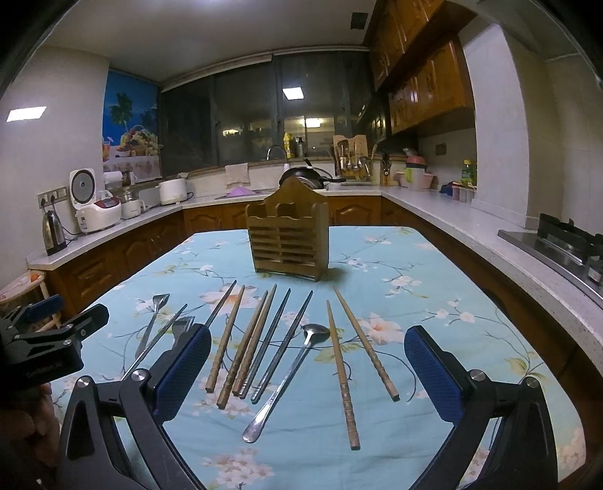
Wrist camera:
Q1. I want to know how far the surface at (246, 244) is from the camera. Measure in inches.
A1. about 25.6 in

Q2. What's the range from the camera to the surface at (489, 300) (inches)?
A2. about 11.8 in

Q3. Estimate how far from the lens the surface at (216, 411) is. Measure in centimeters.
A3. about 17.4 cm

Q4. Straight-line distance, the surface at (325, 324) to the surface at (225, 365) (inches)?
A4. about 5.5 in

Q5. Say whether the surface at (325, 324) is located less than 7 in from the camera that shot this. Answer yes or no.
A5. no

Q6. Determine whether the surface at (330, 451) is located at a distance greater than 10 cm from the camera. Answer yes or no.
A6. yes

